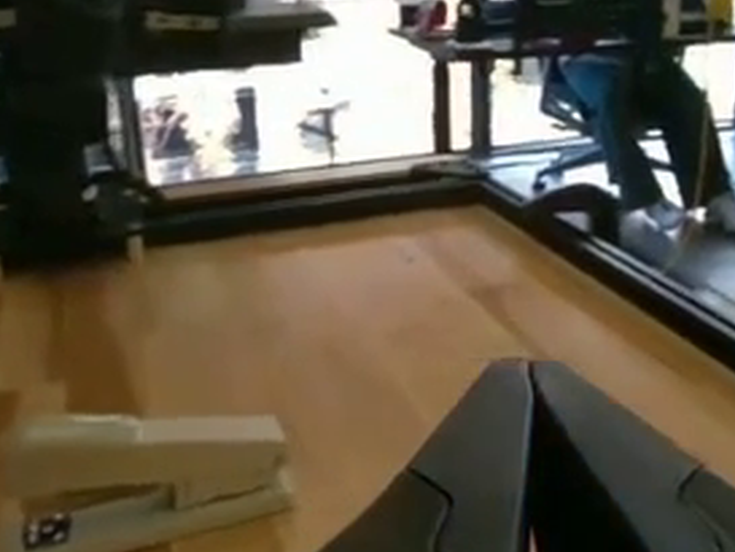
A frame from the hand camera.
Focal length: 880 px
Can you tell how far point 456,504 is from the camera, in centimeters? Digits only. 6.8
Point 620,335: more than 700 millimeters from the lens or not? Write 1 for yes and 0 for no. 0
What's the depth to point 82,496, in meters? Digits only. 0.399
